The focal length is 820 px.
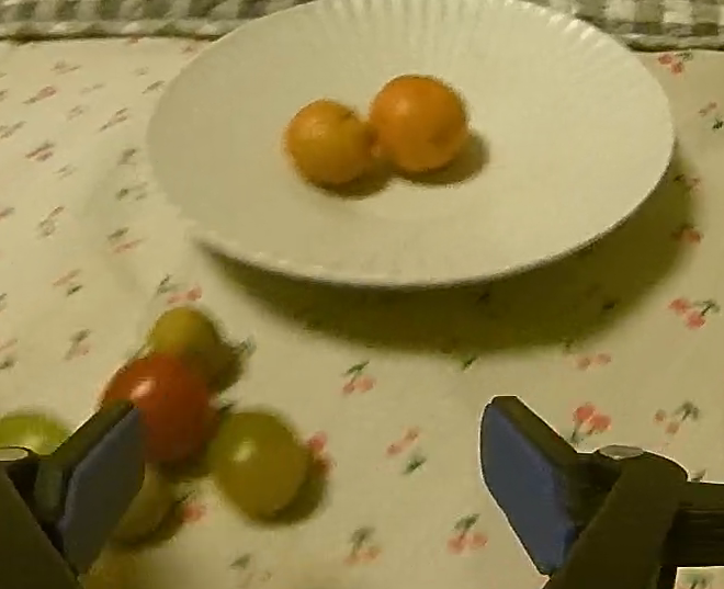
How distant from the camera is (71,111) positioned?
412 mm

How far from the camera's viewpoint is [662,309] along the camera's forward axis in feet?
0.936

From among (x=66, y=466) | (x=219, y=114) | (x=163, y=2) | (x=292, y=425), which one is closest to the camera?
(x=66, y=466)

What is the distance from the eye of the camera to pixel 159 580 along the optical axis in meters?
0.225

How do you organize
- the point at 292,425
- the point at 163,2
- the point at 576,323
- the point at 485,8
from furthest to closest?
the point at 163,2 → the point at 485,8 → the point at 576,323 → the point at 292,425

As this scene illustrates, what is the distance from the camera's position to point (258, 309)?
300mm

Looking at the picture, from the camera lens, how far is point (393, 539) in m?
0.231

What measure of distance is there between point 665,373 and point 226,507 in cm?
15.0

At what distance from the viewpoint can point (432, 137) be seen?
0.327 meters

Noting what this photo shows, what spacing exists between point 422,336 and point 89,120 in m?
0.226

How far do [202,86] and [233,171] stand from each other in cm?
5.5

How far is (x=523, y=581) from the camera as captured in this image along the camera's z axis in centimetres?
21.7

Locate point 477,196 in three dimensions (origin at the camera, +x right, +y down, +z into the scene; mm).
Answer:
(48, -40, 334)

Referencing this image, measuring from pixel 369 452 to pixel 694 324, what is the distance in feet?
0.416

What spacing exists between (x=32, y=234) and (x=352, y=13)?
191mm

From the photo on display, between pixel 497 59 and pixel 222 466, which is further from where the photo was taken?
pixel 497 59

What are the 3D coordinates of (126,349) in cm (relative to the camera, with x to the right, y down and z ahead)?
(-8.6, 2.1, 29.1)

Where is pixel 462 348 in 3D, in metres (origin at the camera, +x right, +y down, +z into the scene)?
(0.035, 0.019, 0.280)

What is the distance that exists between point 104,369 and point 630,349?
186mm

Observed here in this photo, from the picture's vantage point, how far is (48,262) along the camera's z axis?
32.2 cm

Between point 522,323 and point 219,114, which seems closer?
point 522,323

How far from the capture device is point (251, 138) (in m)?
0.348
